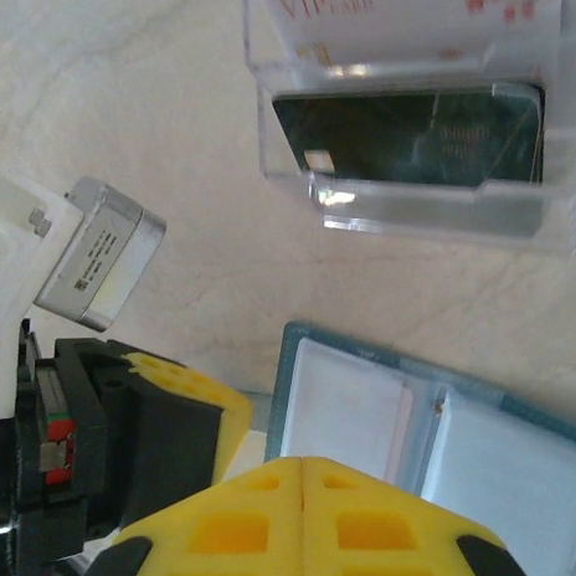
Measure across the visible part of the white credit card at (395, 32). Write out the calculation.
Physical size ~ 8.2 cm
Endpoints: (278, 32), (559, 32)
Size in pixels = 559 - 278 = 281 px
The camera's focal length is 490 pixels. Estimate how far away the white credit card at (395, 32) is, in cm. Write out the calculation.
Distance from the camera = focal length * physical size / size in pixels = 490 * 8.2 / 281 = 14.3 cm
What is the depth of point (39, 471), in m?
0.135
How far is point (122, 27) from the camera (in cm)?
27.5
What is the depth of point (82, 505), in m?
0.141
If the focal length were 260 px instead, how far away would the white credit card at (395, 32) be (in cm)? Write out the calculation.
Distance from the camera = focal length * physical size / size in pixels = 260 * 8.2 / 281 = 7.6 cm
